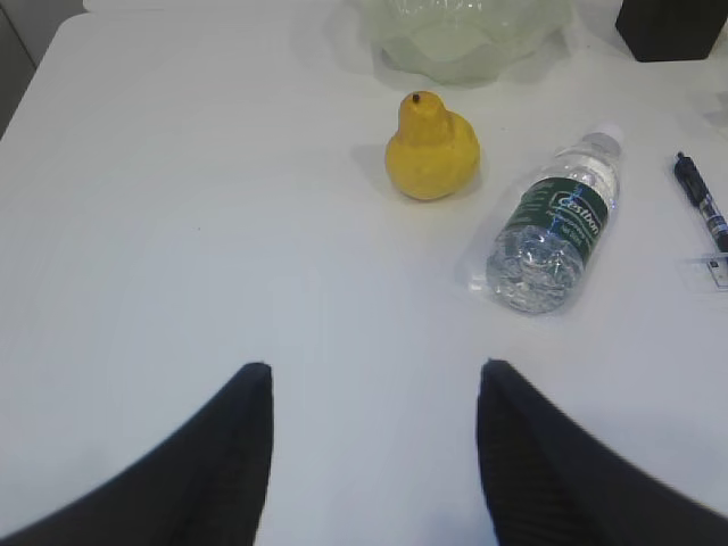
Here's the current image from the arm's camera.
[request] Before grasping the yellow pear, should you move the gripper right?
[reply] yes
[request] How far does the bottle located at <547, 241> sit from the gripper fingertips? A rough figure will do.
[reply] 27 centimeters
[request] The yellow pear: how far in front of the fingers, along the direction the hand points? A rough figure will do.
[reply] 32 centimeters
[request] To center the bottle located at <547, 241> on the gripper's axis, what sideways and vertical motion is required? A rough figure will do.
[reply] right by 11 centimeters; down by 5 centimeters
